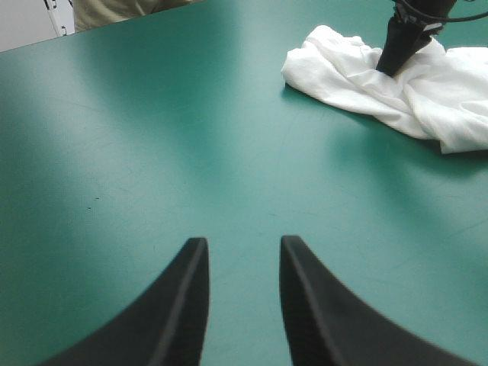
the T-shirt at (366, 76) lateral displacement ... 6.3 in right.
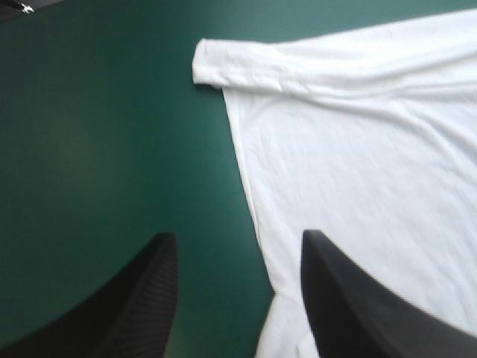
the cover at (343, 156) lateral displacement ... 4.5 in right.
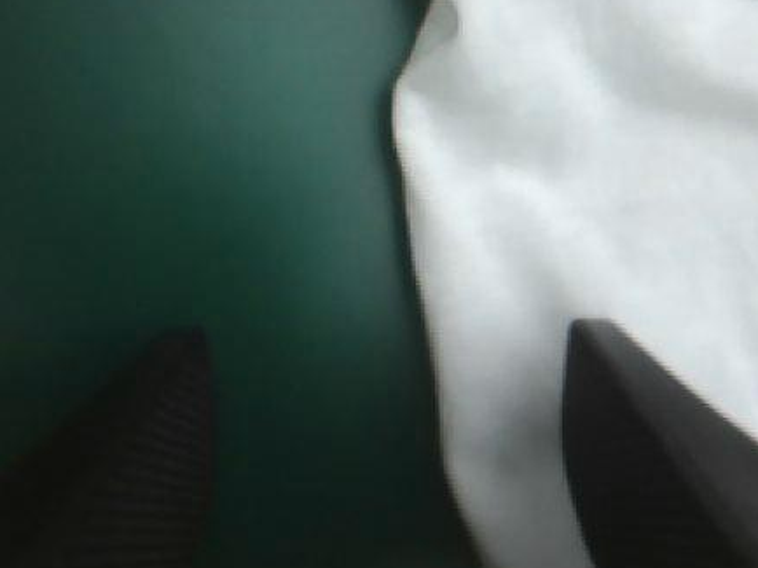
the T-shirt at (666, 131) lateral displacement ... 1.8 in right.
